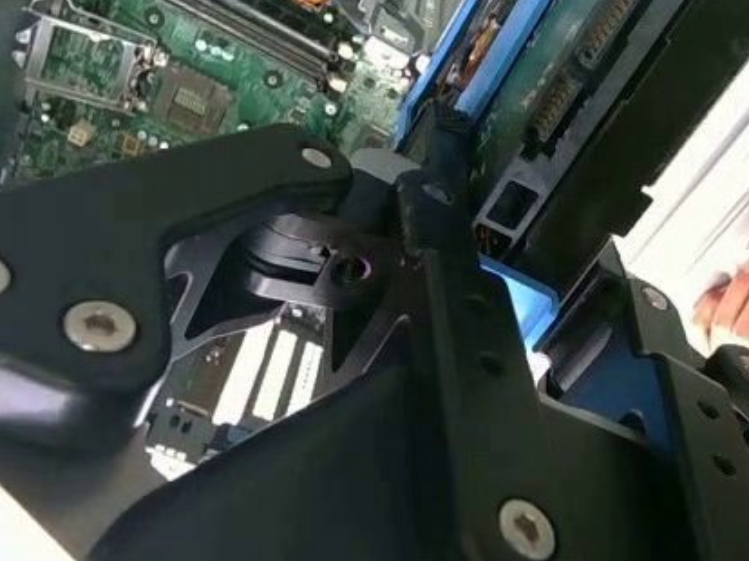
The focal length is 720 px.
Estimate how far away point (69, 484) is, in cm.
6.5
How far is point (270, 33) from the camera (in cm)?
41.1
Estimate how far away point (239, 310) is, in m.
0.106
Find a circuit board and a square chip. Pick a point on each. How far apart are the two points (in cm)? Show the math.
Circuit board: at (536, 89), depth ≈ 13.1 cm
Square chip: at (194, 102), depth ≈ 44.1 cm
Difference in the image plane ≈ 18.3 cm
Depth difference = 44.1 - 13.1 = 31.0 cm
Straight-line distance = √(difference in the image plane² + depth difference²) = √(18.3² + 31.0²) = 36.0 cm
